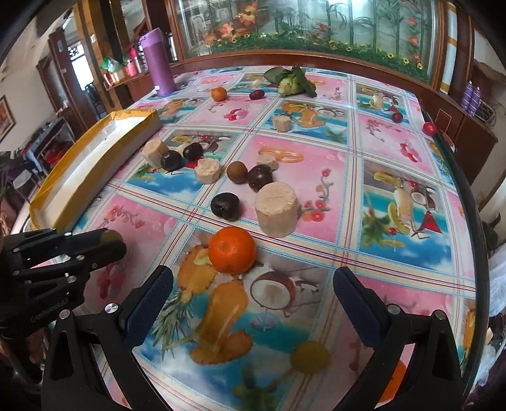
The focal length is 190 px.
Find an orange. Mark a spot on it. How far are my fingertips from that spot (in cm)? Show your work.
Where the fingertips would meet: at (253, 264), depth ≈ 12.9 cm
Orange: at (232, 250), depth ≈ 12.8 cm
Ahead = object depth - fingertip depth = 12.8 - 12.9 = -0.1 cm
Right of the fingertips ≈ -1.4 cm
Down from the fingertips ≈ -1.0 cm
Total distance = sqrt(ahead^2 + right^2 + down^2) = sqrt((-0.1)^2 + (-1.4)^2 + (-1.0)^2) = 1.7 cm
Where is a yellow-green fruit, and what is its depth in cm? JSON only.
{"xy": [310, 356], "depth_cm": 9.7}
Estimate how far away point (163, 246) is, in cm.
16.5
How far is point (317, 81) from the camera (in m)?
0.361
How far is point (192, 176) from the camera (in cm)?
21.6
